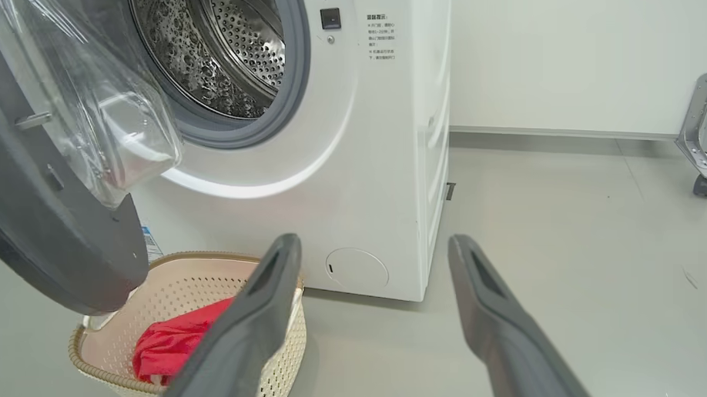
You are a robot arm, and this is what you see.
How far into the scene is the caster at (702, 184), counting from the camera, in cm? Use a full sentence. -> The caster at (702, 184) lies at roughly 80.1cm from the camera.
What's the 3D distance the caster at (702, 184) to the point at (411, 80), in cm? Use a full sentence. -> Measured point to point, the caster at (702, 184) and the point at (411, 80) are 79.6cm apart.
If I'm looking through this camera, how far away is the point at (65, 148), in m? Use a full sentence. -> Looking through the camera, the point at (65, 148) is about 0.272m away.
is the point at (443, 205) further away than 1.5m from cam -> no
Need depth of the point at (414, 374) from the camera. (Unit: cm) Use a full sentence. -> Looking through the camera, the point at (414, 374) is about 54.2cm away.
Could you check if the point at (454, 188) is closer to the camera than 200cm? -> yes
